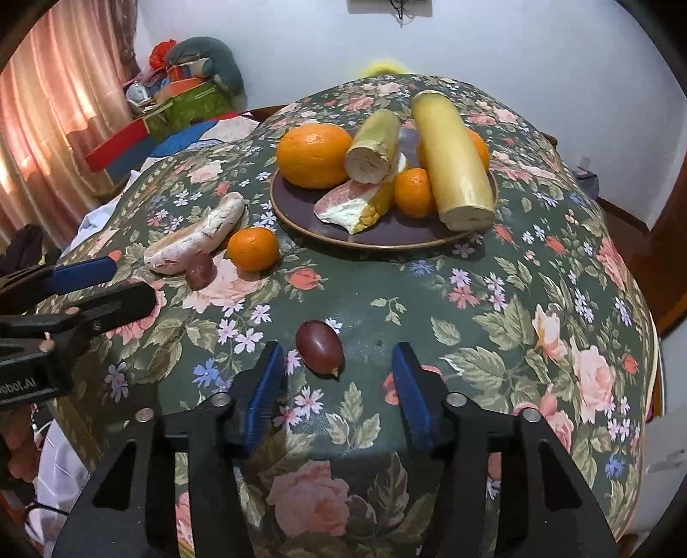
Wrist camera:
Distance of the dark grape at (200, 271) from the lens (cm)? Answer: Approximately 15.9 centimetres
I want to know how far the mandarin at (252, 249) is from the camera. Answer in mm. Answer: Approximately 153 millimetres
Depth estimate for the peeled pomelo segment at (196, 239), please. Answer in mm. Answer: Approximately 168 millimetres
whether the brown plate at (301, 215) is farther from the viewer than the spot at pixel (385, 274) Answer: Yes
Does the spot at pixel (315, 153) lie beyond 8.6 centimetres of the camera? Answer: Yes
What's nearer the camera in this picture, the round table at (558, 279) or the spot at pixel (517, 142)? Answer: The round table at (558, 279)
